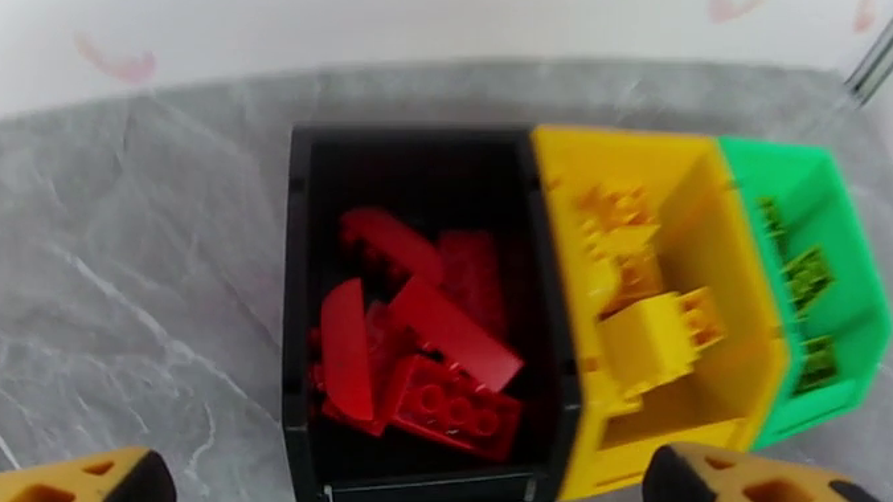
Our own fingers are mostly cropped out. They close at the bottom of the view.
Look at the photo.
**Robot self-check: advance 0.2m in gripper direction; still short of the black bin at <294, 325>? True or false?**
false

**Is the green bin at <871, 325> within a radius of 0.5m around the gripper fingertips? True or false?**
true

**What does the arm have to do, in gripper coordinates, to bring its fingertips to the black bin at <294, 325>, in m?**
left: 0.049, down: 0.054, forward: 0.112

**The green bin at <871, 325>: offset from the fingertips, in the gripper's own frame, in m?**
right: 0.297, down: 0.100, forward: 0.135

